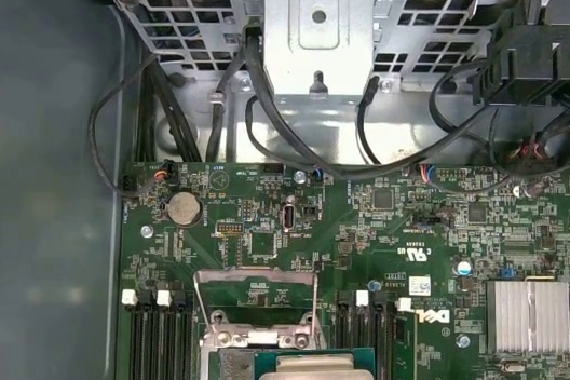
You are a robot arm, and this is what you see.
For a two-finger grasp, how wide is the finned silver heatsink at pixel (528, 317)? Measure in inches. 1.8
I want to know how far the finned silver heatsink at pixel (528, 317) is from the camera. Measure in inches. 9.7
